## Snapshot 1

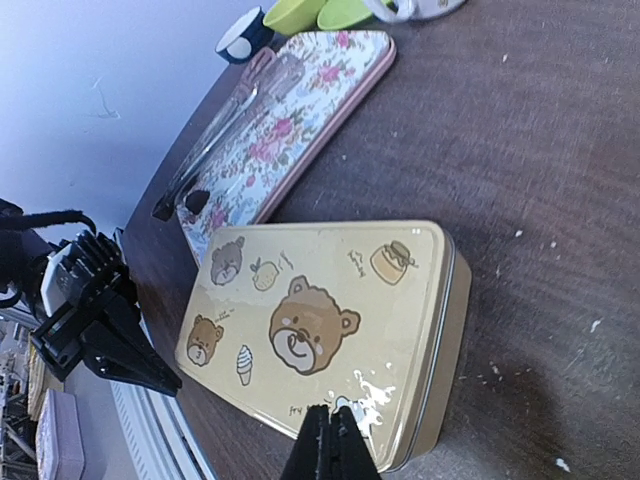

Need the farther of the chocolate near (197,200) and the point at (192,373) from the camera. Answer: chocolate near (197,200)
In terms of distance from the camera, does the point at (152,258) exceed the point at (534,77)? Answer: yes
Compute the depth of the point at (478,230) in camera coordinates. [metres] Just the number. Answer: 0.185
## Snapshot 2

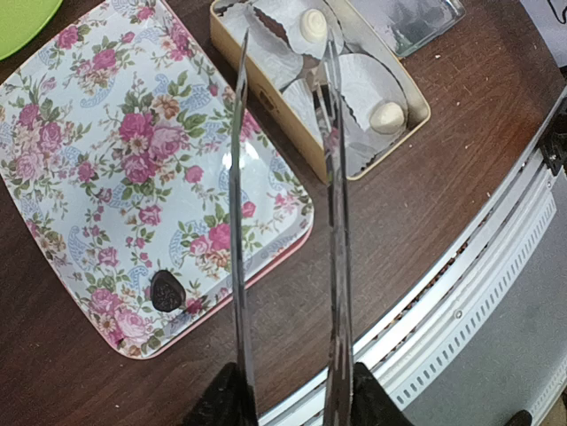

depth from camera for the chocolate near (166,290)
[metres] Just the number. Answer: 0.218
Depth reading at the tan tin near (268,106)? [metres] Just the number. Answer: 0.241
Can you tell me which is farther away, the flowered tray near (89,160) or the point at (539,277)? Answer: point at (539,277)
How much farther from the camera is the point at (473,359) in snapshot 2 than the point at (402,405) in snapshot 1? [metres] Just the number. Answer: 0.199
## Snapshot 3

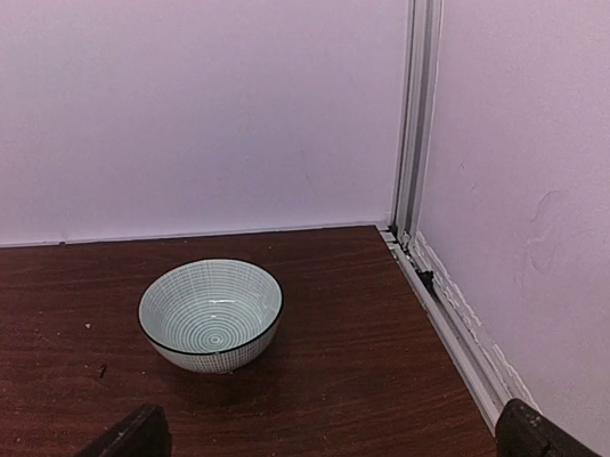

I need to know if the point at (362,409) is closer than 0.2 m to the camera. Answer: no
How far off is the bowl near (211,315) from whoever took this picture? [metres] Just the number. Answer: 0.315
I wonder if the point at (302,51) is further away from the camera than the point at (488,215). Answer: yes
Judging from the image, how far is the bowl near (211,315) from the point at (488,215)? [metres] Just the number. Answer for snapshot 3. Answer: 0.270
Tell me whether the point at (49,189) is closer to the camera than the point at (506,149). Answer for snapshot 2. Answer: yes
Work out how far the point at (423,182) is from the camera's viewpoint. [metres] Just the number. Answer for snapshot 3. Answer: 0.471
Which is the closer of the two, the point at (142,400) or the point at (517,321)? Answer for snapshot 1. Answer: point at (517,321)
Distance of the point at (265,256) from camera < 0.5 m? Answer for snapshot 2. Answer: yes
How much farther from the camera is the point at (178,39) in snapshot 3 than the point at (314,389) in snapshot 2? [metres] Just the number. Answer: 0.115
